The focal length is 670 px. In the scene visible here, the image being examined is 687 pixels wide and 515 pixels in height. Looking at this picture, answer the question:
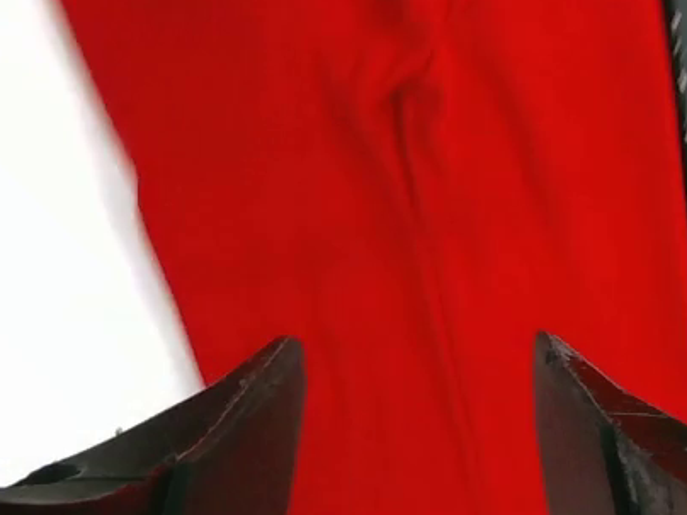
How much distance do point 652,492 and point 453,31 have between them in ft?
0.72

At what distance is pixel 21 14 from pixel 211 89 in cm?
7.2

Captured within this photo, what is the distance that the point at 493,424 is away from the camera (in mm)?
292

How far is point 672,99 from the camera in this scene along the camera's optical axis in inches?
10.44

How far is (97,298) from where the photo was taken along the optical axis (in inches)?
10.90

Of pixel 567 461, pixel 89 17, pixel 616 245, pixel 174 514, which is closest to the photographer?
pixel 174 514

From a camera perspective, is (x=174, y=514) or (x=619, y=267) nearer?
(x=174, y=514)

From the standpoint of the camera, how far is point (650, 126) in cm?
26.7

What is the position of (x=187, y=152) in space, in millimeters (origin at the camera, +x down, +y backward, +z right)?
(-40, -261, -59)

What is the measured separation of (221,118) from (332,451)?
14.7cm

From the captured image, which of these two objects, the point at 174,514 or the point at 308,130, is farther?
the point at 308,130

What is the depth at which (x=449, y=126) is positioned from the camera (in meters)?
0.26

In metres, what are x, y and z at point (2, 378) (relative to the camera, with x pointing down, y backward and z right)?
(0.049, -0.283, -0.138)

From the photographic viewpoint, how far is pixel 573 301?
28.1 cm

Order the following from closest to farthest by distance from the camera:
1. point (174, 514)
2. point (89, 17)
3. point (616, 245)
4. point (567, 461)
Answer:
1. point (174, 514)
2. point (567, 461)
3. point (89, 17)
4. point (616, 245)

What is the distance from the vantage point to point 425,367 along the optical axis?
285mm

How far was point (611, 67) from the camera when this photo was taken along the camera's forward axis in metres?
0.26

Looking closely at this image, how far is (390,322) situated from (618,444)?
0.20m

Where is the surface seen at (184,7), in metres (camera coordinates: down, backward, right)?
(-0.091, -0.249, -0.057)

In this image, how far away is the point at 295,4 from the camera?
0.824 ft

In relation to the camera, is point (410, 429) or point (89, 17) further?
point (410, 429)

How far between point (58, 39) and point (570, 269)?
0.22 metres

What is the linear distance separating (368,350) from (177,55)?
0.14 m
